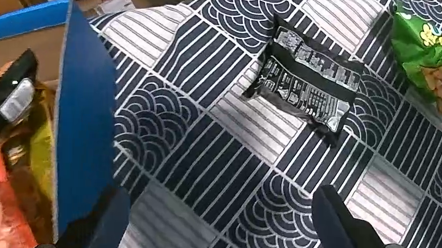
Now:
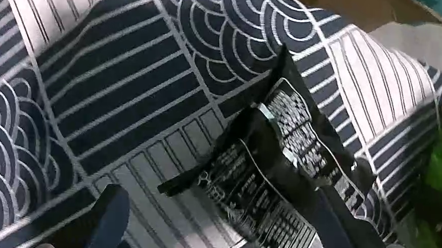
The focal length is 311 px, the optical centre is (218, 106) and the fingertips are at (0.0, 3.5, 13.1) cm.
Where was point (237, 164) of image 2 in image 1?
[274, 67]
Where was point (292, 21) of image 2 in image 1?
[276, 4]
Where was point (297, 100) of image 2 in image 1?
[291, 33]
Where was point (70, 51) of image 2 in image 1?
[172, 58]
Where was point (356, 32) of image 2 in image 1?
out of view
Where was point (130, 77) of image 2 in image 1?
[208, 59]
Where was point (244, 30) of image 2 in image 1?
[254, 18]
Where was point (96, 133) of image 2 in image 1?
[202, 87]
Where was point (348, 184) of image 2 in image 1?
[344, 69]
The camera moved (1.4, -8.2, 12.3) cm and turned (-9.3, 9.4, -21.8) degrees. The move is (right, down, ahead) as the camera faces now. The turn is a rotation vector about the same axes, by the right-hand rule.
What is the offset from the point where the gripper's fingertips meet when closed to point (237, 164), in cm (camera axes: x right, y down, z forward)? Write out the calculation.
Same point in image 1: (274, 67)
Lens distortion: small
Without the rotation = (274, 67) rotated by (9.3, -9.4, 21.8) degrees = (244, 31)
Disparity in y = 31 - 164 = -133 px
Pixels from centre = 31 - 106 = -75 px
Depth = (focal length * move down - pixels from centre * move ahead) / disparity = (311 * (-8.2) - (-75) * 12.3) / (-133) = (-2550.2 - (-922.5)) / (-133) = -1627.7 / (-133) = 12.2 cm
Right of the camera = (x - centre x) * depth / focal length = (237 - 218) * 12.2 / 311 = 0.7 cm
Down from the camera = (y - centre y) * depth / focal length = (164 - 106) * 12.2 / 311 = 2.3 cm
From the fingertips = (right, down, depth) - fingertips = (0.7, 2.3, 12.2) - (0.0, 3.5, 13.1) = (0.7, -1.2, -0.9) cm
Would closing now pinch that exact spot? maybe
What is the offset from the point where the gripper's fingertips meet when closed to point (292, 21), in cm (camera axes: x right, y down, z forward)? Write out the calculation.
Same point in image 1: (276, 4)
Lens distortion: too large to triangulate
Depth by eye ≈ 16.4 cm
Right of the camera ≈ 4.1 cm
Down from the camera ≈ -4.7 cm
From the fingertips = (right, down, depth) - fingertips = (4.1, -4.7, 16.4) - (0.0, 3.5, 13.1) = (4.1, -8.2, 3.3) cm
Would closing now pinch that exact spot? no
